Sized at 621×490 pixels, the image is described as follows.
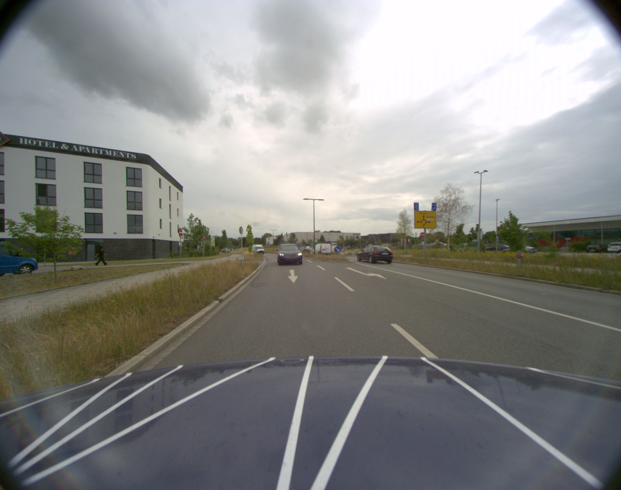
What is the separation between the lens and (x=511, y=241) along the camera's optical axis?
2182cm

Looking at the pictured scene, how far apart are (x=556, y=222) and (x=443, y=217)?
43.1m

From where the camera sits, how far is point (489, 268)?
1107 centimetres

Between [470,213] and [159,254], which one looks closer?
[470,213]

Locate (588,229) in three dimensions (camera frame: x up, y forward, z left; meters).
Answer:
(3.63, 44.30, -56.29)

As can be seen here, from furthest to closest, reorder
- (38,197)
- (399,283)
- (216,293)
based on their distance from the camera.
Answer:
(38,197), (399,283), (216,293)

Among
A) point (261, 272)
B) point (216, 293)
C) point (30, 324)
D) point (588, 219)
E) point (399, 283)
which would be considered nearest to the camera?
point (30, 324)

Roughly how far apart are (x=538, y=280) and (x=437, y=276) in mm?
3476

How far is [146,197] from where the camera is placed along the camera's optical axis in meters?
30.0

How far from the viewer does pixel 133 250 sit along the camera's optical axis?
29254mm

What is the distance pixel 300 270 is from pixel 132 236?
1101 inches

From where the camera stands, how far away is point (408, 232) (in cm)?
3263

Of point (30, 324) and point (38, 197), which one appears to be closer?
point (30, 324)

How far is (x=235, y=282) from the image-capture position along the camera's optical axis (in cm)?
907

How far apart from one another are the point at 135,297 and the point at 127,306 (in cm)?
104

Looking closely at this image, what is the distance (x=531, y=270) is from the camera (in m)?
10.1

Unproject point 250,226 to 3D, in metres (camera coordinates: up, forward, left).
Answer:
(4.11, 42.58, 11.89)

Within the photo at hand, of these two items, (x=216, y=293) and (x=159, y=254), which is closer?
(x=216, y=293)

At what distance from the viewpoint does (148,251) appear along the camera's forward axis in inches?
1184

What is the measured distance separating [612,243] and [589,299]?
4822 cm

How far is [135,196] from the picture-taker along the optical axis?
97.2 ft

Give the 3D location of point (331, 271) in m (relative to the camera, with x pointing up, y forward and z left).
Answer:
(-1.44, 13.06, -1.17)

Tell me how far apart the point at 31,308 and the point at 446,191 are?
30289 millimetres
